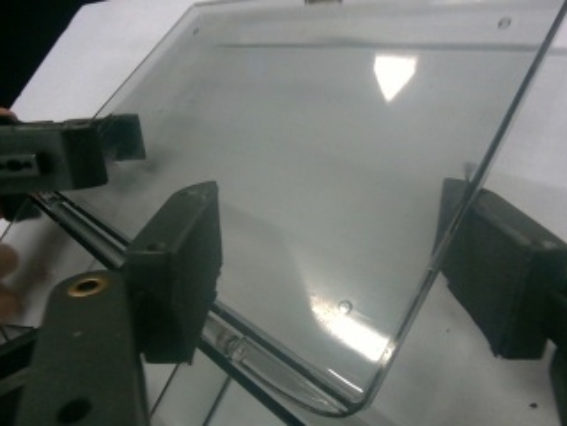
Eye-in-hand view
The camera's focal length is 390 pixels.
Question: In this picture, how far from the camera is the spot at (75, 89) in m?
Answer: ~0.343 meters

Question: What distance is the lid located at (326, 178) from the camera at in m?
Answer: ~0.148 meters

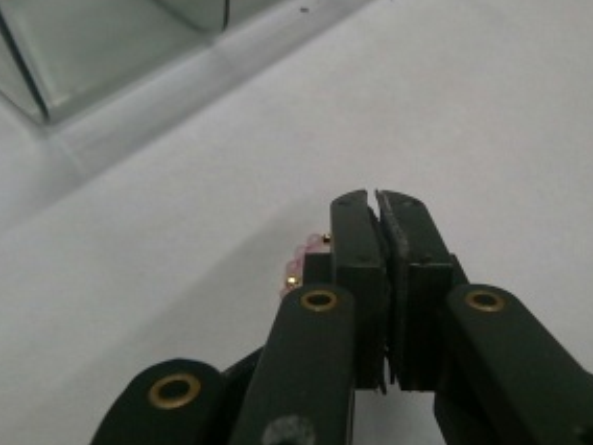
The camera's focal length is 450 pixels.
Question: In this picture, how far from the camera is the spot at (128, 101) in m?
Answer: ~0.140 meters

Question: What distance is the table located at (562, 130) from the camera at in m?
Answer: ~0.160 meters

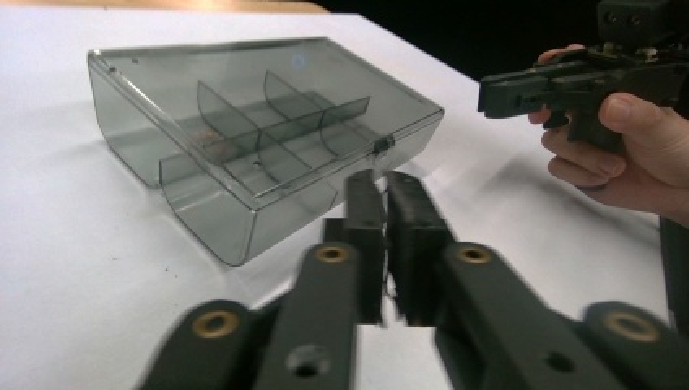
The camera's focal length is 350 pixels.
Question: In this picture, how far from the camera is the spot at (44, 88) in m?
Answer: ~0.214 meters

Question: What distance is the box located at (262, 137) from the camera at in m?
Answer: ~0.210 meters

